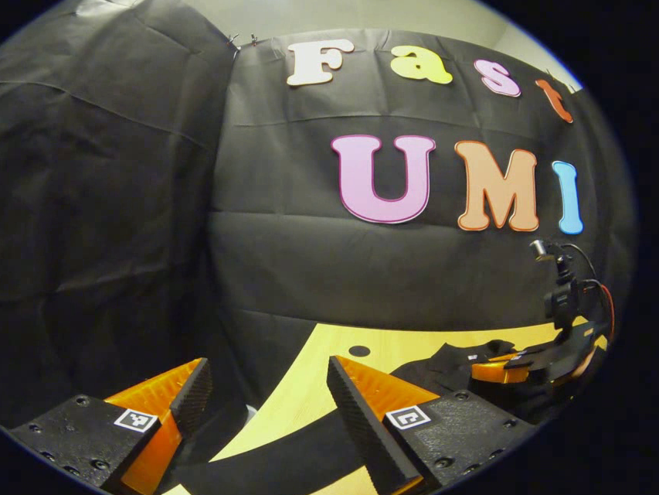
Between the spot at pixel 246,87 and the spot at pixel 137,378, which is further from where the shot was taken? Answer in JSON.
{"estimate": "spot at pixel 246,87"}
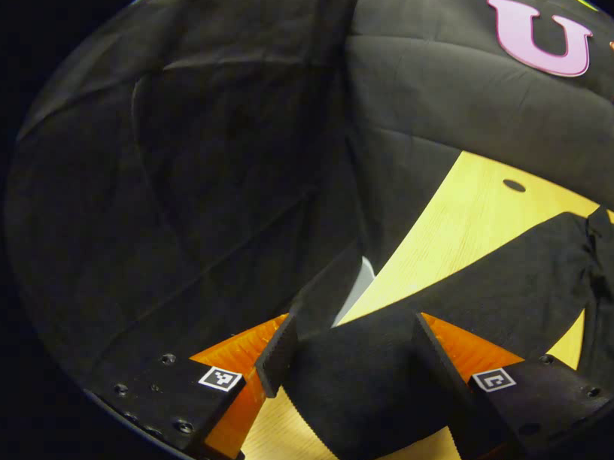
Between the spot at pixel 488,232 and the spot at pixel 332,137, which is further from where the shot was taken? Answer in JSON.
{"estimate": "spot at pixel 332,137"}
